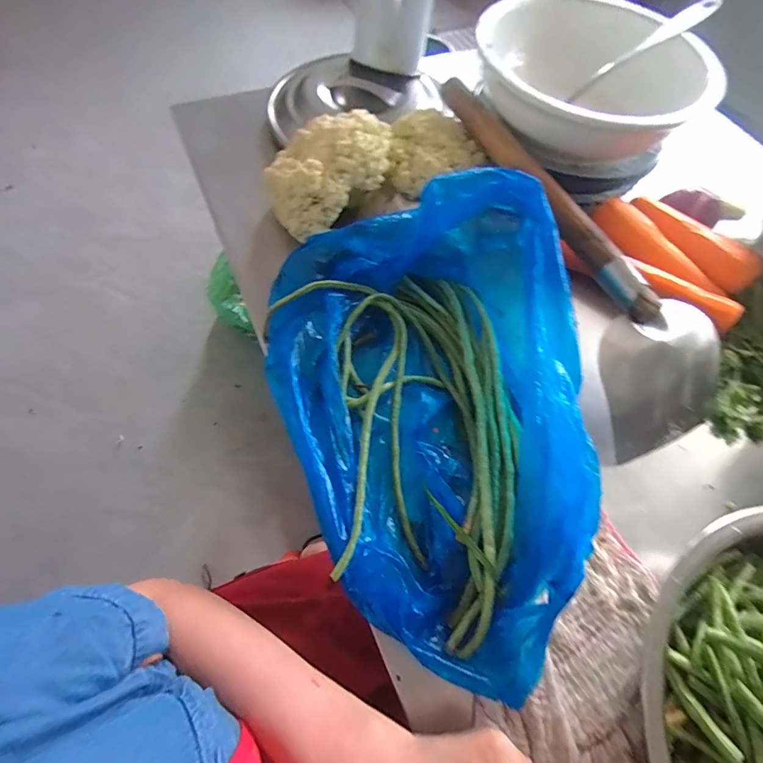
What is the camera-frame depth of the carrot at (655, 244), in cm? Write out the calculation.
Opposite edges: (618, 199), (715, 294)
Real span parallel to the image plane ≈ 15.8 cm
Apparent span = √((715 − 618)² + (294 − 199)²) = 136 px
Focal length ≈ 410 px
Distance = focal length × real span / apparent span = 410 × 15.8 / 136 = 47.6 cm
